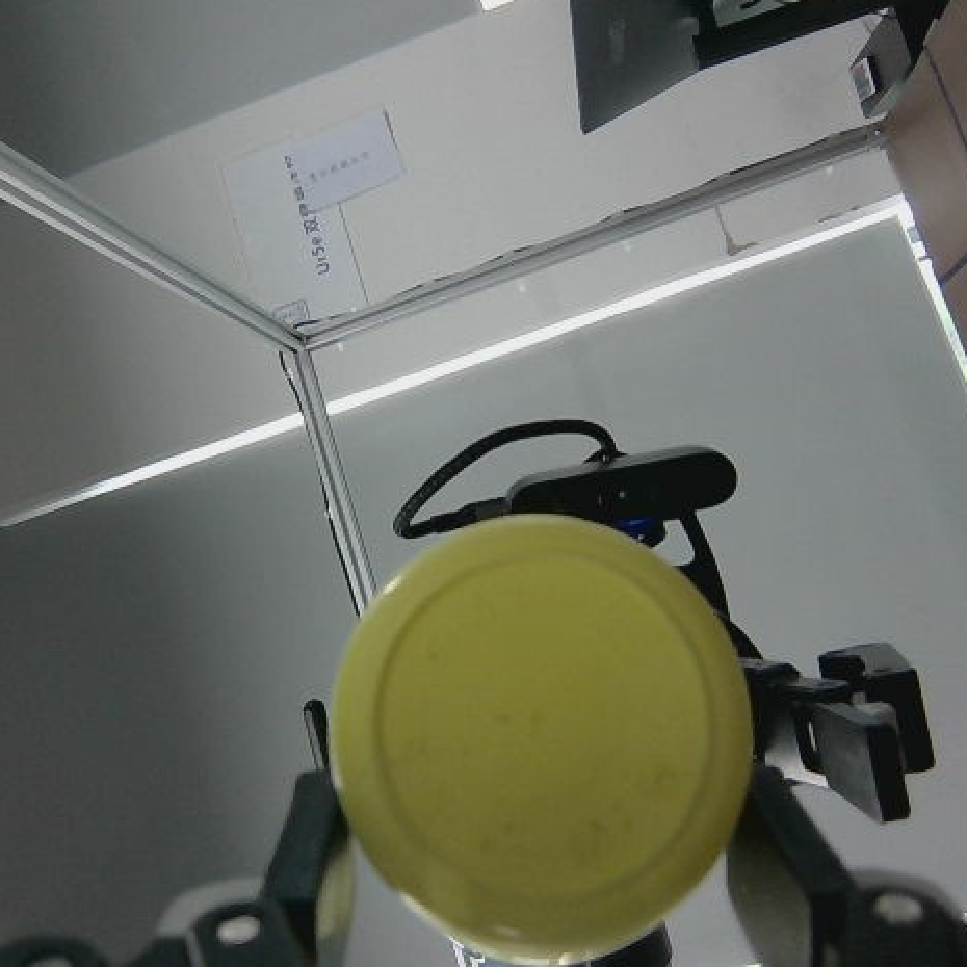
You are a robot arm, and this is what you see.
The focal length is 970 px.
At what distance from the camera does the bright yellow IKEA cup appear, in inches? Digits only.

5

Does the bright yellow IKEA cup surpass 1 inch in width? Reply YES or NO.

YES

